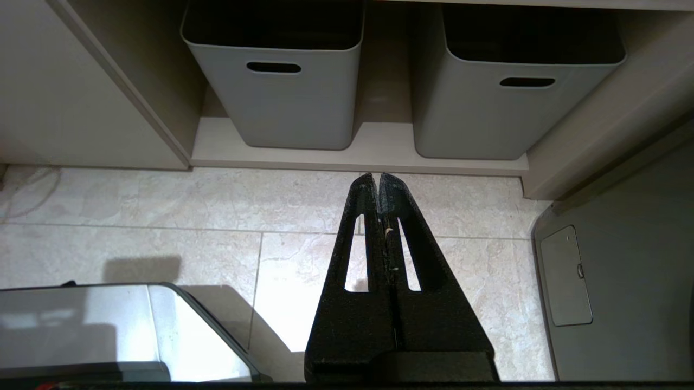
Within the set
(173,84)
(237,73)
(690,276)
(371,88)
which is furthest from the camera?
(371,88)

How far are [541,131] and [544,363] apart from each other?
1.368 ft

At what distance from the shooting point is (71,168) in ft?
2.472

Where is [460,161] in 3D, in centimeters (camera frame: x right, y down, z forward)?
(23.6, -7.2, 73.1)

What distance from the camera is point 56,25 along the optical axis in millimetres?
400

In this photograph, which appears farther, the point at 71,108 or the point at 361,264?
the point at 361,264

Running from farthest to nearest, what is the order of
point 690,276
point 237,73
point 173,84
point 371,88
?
point 371,88, point 173,84, point 237,73, point 690,276

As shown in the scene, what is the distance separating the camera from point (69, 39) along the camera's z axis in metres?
0.420

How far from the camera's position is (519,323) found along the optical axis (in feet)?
2.127

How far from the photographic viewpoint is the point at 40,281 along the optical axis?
2.174ft

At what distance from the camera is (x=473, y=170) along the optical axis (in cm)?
74.6

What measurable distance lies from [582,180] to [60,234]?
3.371 feet

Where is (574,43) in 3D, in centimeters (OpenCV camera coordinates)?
(38.0, -25.4, 57.4)

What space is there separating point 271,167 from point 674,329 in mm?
684

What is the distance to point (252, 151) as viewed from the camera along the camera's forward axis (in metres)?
0.741

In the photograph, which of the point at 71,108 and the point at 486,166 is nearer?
the point at 71,108

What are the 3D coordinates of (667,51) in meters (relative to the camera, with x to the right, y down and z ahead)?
(0.387, -0.174, 0.415)

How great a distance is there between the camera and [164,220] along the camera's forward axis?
2.348ft

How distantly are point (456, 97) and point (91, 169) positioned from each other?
0.764 meters

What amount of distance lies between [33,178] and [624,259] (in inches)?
43.02

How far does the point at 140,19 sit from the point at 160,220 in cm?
37.7

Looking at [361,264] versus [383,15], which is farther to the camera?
[383,15]

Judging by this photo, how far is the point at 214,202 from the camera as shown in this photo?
73.3 cm
